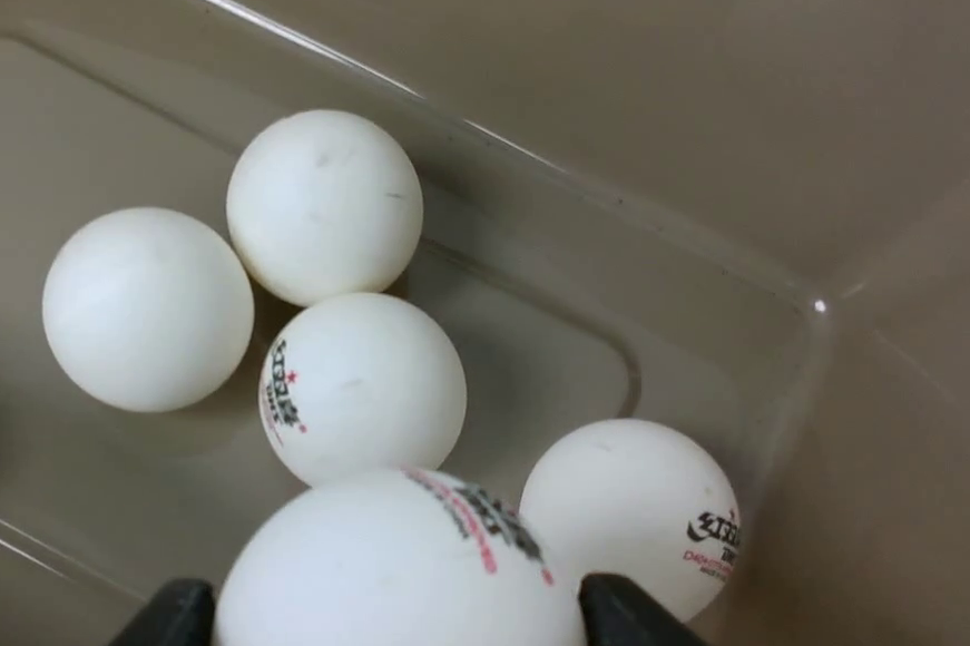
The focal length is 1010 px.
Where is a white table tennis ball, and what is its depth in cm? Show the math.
Position in the image: (400, 642)
Edges: (215, 622), (581, 622)
Size in the image = 581 − 215 = 366 px
Actual size ≈ 3.7 cm
Distance = focal length × actual size / size in the image = 1010 × 3.7 / 366 = 10.2 cm
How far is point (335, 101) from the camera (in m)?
0.235
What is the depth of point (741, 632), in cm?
20.3
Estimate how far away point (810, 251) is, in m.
0.222
